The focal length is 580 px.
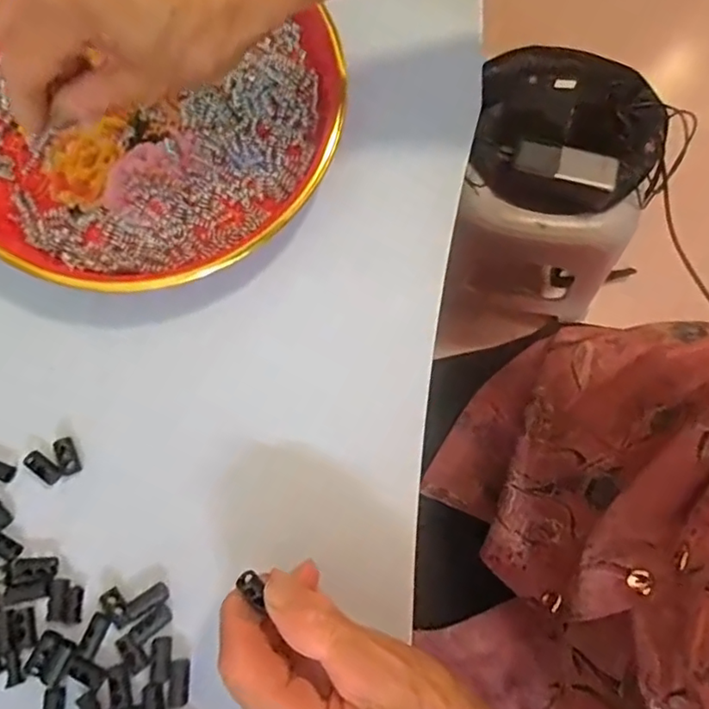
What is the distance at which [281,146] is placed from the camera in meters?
0.32

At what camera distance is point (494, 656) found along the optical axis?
1.323ft

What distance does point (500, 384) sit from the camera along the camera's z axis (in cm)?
44.6

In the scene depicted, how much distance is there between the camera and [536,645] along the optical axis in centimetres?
38.1

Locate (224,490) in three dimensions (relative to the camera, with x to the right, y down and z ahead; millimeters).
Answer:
(-70, 73, 317)

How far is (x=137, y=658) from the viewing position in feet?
0.90

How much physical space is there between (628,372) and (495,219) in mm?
413

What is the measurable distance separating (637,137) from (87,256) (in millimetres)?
674

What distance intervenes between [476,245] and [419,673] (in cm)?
65.3

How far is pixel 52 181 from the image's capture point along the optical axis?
1.074 ft

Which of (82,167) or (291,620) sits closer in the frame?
(291,620)

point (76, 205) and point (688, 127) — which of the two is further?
point (688, 127)

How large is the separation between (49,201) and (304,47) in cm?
16.9

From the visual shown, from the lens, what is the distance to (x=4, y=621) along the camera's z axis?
0.925 feet

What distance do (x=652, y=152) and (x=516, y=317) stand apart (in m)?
0.35

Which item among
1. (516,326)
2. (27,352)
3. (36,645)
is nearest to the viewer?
(36,645)

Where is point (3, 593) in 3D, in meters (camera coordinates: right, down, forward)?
(-0.167, 0.113, 0.286)

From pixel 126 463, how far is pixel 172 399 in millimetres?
40

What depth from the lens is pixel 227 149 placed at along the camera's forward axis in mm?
324

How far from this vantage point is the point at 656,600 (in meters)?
0.31

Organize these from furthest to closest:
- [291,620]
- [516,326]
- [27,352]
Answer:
[516,326]
[27,352]
[291,620]

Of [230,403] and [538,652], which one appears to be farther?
[538,652]

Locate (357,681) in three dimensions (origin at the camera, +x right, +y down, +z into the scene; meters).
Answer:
(0.001, 0.121, 0.219)
